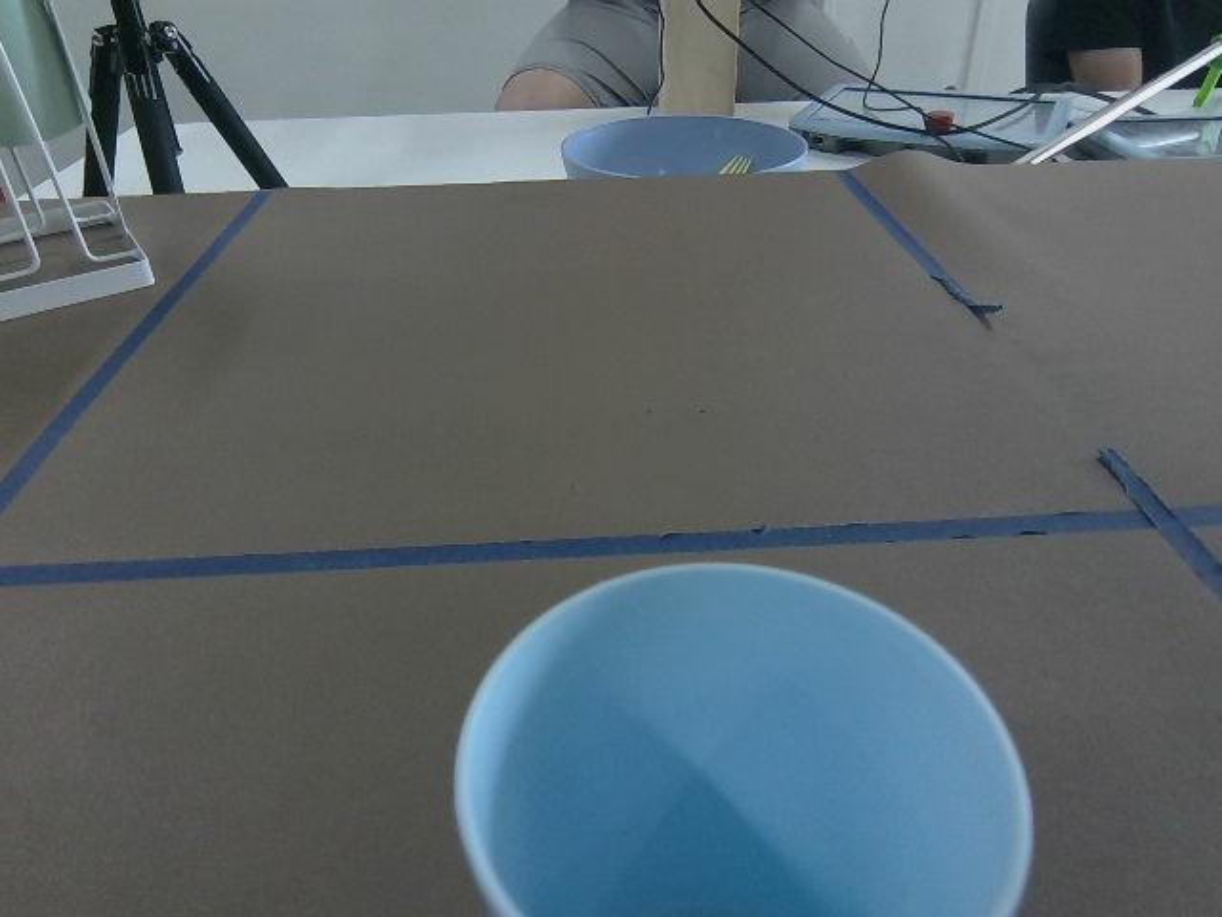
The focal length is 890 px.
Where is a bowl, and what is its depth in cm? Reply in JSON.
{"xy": [655, 144], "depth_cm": 78.2}
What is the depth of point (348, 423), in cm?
35.9
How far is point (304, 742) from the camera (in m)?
0.230
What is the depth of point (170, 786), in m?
0.220
